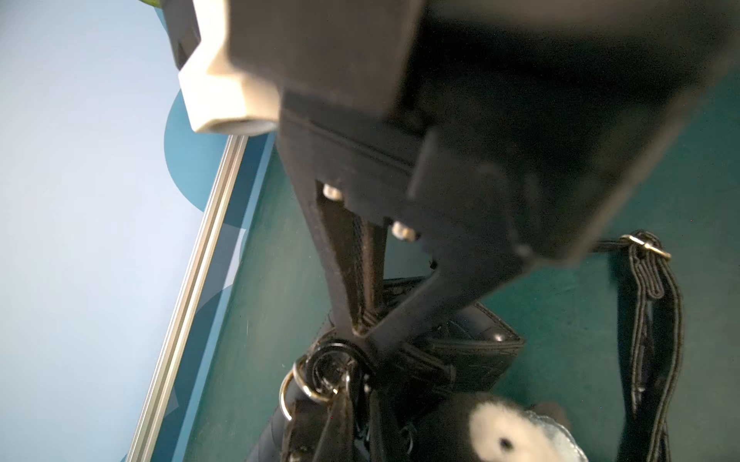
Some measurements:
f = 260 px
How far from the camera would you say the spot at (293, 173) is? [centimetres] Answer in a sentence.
The estimated depth of the spot at (293, 173) from the camera is 7 cm.
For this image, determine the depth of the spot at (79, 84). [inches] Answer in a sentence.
From the lens, the spot at (79, 84) is about 14 in away.
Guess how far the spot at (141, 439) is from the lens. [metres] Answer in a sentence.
The spot at (141, 439) lies at roughly 0.43 m from the camera.
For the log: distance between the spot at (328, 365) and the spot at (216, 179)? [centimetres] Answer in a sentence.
The vector from the spot at (328, 365) to the spot at (216, 179) has a length of 48 cm.
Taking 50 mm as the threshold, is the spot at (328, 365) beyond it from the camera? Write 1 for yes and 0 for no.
1
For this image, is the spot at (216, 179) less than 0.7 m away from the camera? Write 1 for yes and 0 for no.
1
